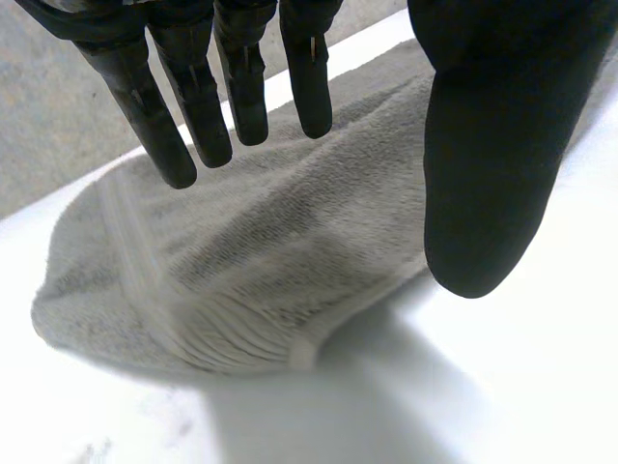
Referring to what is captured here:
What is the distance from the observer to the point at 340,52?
27.40 inches

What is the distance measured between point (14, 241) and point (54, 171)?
6.02 inches

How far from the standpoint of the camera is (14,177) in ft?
1.915

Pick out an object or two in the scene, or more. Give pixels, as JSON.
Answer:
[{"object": "towel", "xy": [240, 279]}]

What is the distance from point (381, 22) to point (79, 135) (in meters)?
0.608

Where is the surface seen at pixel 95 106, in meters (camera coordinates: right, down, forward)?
(-0.343, -0.205, 0.601)

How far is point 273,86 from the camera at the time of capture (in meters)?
0.671

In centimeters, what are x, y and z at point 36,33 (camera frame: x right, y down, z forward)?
(-39.0, -28.8, 53.6)

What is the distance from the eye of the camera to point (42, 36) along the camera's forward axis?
0.540 meters

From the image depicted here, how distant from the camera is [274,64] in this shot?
71.4 cm

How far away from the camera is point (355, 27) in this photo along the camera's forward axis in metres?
0.764

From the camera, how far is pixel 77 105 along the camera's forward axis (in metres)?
0.589

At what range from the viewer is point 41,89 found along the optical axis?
561 millimetres
